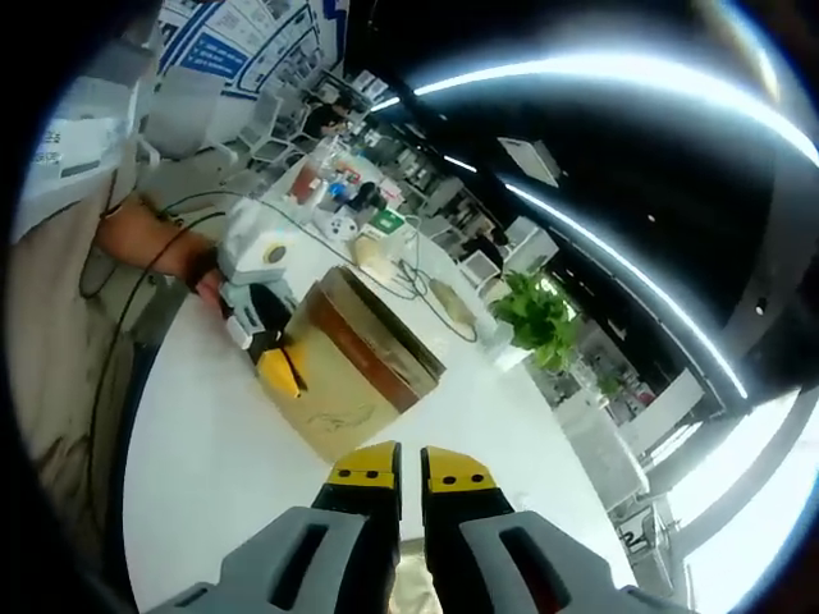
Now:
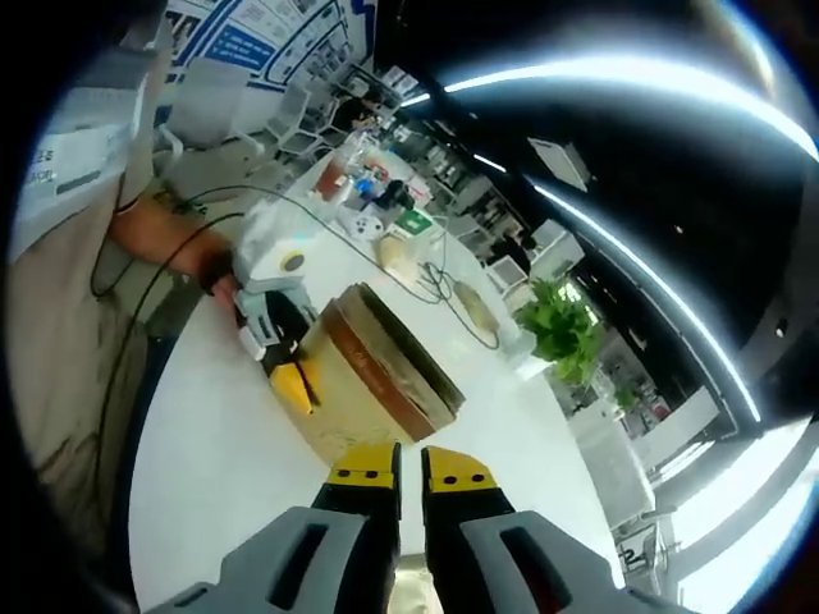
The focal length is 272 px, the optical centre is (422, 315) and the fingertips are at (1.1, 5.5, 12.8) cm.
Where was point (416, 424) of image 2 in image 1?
[400, 394]
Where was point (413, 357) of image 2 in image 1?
[395, 331]
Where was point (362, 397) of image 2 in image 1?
[348, 375]
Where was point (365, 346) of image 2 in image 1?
[348, 323]
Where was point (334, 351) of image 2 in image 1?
[318, 333]
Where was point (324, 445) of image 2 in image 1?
[311, 430]
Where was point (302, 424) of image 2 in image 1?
[289, 411]
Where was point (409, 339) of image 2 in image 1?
[390, 316]
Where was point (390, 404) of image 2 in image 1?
[375, 378]
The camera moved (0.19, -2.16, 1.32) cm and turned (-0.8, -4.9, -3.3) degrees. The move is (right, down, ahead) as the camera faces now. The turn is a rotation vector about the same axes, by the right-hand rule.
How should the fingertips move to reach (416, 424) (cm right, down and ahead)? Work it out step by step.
In image 1: (400, 394)
Lens distortion: too large to triangulate
Estimated depth ≈ 18.5 cm
Right of the camera ≈ -0.4 cm
Down from the camera ≈ 7.8 cm
From the fingertips = (right, down, depth) − fingertips = (-0.4, 7.8, 18.5) − (1.1, 5.5, 12.8) = (-1.5, 2.3, 5.7) cm
Is that point where the fingertips would close? no
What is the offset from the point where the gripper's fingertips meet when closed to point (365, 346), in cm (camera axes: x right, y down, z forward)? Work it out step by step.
In image 1: (348, 323)
Lens distortion: small
Without the rotation = (348, 323) rotated by (0.8, 4.9, 3.3) degrees = (372, 316)
Disparity in y = 316 − 346 = -30 px
Pixels from centre = 316 − 315 = 1 px
Depth = (focal length × move down − pixels from centre × move ahead) / disparity = (272 × (-2.16) − 1 × 1.32) / (-30) = (-587.52 − 1.32) / (-30) = -588.84 / (-30) = 19.6 cm
Right of the camera = (x − centre x) × depth / focal length = (365 − 422) × 19.6 / 272 = -4.1 cm
Down from the camera = (y − centre y) × depth / focal length = (346 − 315) × 19.6 / 272 = 2.2 cm
From the fingertips = (right, down, depth) − fingertips = (-4.1, 2.2, 19.6) − (1.1, 5.5, 12.8) = (-5.2, -3.3, 6.8) cm
Is that point where the fingertips would close? no
